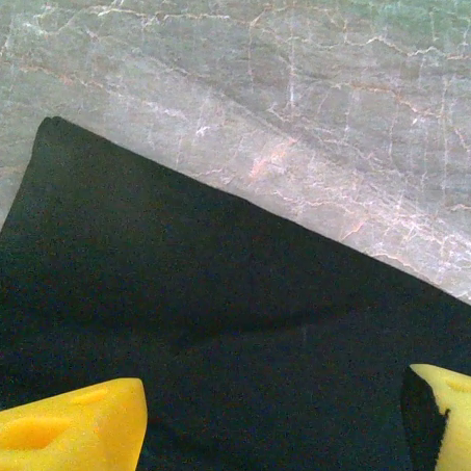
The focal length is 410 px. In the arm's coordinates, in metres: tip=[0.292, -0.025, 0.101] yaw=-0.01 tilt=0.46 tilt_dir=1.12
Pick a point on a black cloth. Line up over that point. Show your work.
Black cloth: pixel (270, 339)
Where the gripper would land: (233, 308)
Error right in the picture ≈ 0.017 m
Error up in the picture ≈ -0.015 m
Picture right, in the arm's axes = (cos(yaw), sin(yaw)) = (cos(-0.01), sin(-0.01)) = (1.000, -0.010)
Picture up, in the arm's axes = (-sin(yaw), cos(yaw)) = (0.010, 1.000)
Move = error right × picture right + error up × picture up = 0.017 × (1.000, -0.010) + (-0.015) × (0.010, 1.000) = (0.017, -0.015) m
New position = tip + move = (0.292, -0.025) + (0.017, -0.015) = (0.309, -0.040) m
Distance to move = √(0.017² + (-0.015)²) = 0.023 m
Already lined up (within 0.02 m)? 0.023 ≥ 0.02, so no
